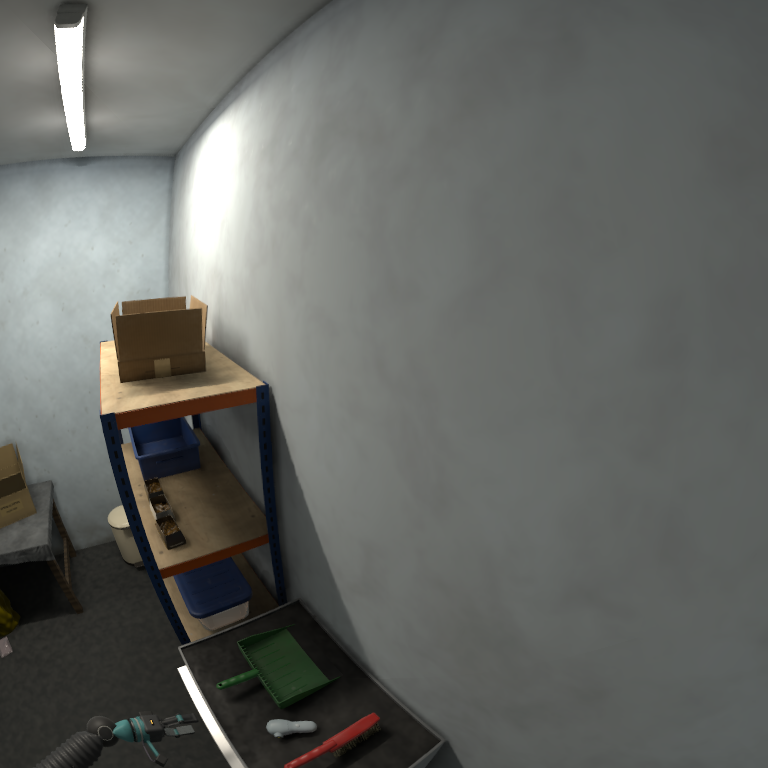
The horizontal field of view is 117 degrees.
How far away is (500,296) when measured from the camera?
1.421 feet

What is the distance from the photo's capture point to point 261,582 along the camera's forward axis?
4.736 feet

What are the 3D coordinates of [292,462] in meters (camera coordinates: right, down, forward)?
(-0.239, 0.205, 0.947)

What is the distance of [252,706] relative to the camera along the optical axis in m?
0.71

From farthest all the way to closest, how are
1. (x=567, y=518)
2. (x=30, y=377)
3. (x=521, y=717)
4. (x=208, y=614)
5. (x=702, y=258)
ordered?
(x=30, y=377), (x=208, y=614), (x=521, y=717), (x=567, y=518), (x=702, y=258)

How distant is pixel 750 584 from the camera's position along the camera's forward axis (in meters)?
0.22

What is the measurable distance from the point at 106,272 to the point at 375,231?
2.04 meters

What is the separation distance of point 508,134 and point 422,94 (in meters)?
0.18

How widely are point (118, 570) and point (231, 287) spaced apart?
219.2 centimetres

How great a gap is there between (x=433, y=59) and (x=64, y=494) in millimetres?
2911

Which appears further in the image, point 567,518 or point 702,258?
point 567,518

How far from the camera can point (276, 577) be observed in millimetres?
1175

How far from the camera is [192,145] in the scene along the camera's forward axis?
4.701 feet

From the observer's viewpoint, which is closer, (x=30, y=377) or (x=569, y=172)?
(x=569, y=172)

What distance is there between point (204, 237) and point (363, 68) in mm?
1042

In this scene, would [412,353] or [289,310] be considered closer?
[412,353]

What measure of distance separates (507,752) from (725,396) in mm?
838

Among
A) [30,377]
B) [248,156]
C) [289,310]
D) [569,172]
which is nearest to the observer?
[569,172]

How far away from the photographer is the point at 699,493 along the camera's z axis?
0.28 m

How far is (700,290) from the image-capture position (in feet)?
0.84

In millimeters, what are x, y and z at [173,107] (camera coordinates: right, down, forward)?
(-866, -1137, 1073)

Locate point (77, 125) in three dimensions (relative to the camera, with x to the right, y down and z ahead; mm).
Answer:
(-1222, -1031, 877)

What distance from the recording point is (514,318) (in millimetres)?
424
